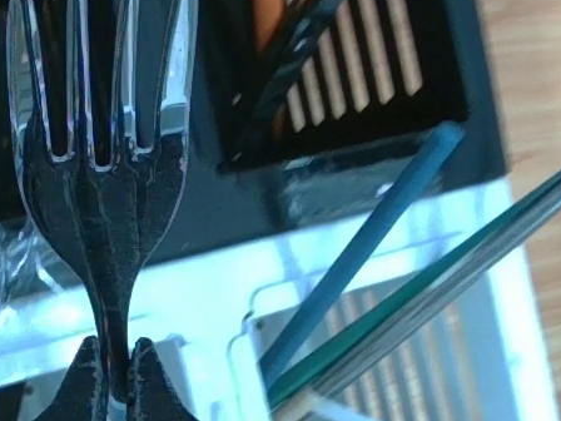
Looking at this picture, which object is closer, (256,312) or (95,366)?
(95,366)

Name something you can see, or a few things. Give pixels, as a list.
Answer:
- black fork [104, 168]

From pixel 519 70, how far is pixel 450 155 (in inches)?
8.29

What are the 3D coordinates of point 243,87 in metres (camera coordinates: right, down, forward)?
(-0.010, -0.030, 0.201)

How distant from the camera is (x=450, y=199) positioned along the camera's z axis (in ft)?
0.742

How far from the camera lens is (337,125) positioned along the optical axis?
275mm

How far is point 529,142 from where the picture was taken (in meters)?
0.418

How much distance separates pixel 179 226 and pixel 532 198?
85 mm

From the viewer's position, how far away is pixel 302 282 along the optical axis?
202mm

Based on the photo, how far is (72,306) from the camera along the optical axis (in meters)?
0.174

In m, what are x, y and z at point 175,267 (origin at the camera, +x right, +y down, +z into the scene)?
(-0.025, 0.013, 0.187)

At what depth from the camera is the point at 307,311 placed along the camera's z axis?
202mm

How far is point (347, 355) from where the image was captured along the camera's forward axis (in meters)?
0.222

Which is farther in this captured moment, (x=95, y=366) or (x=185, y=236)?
(x=185, y=236)

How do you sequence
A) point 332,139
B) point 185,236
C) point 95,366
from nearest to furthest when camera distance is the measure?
point 95,366 < point 185,236 < point 332,139

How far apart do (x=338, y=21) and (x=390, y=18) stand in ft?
0.076

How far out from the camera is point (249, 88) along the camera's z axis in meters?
0.201

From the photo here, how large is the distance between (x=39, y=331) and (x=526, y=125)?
30.6cm
